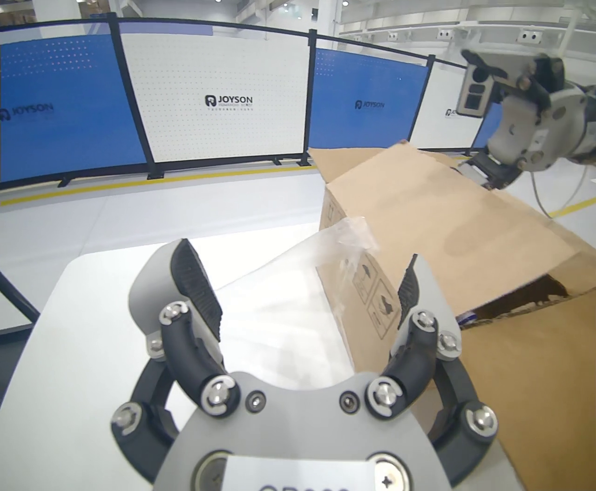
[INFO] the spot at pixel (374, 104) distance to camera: 2.44 metres
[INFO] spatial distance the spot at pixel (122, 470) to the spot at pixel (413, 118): 3.52 metres
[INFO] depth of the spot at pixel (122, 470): 0.19 metres
